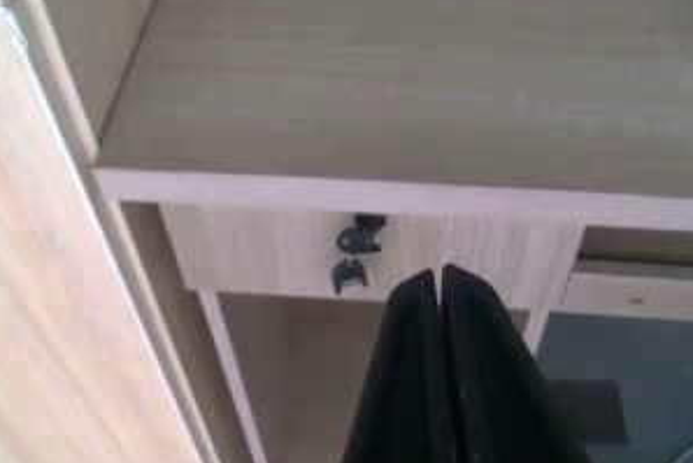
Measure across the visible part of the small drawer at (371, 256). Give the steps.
Physical size ≈ 27.3 cm
Endpoints: (175, 247), (570, 267)
Size in pixels = √((570 - 175)² + (267 - 247)²) = 396 px
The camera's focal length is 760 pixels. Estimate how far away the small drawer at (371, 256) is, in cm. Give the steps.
Depth = focal length × physical size / size in pixels = 760 × 27.3 / 396 = 52.4 cm
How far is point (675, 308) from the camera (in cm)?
54.7
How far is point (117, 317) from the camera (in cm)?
58.5
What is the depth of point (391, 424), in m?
0.09
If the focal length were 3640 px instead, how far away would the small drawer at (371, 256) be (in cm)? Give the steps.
Depth = focal length × physical size / size in pixels = 3640 × 27.3 / 396 = 250.9 cm
